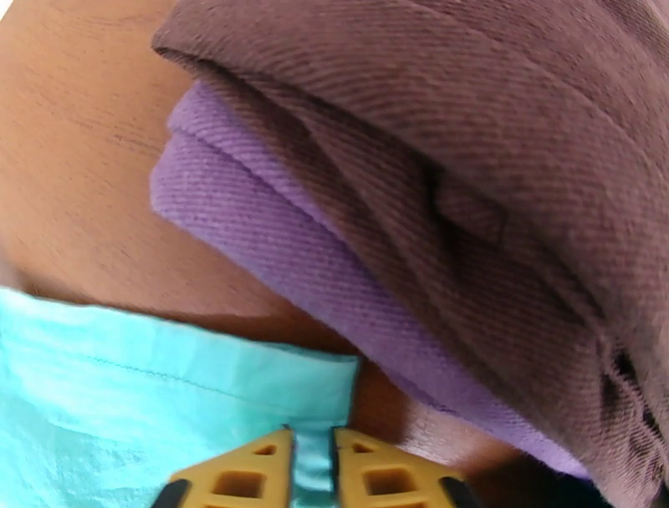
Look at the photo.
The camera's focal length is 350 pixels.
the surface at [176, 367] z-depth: 0.091 m
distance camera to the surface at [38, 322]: 0.089 m
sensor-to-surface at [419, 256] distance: 0.050 m
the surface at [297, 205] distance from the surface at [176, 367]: 0.062 m
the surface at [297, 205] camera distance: 0.060 m
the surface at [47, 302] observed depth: 0.088 m
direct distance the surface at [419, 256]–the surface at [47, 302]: 0.111 m
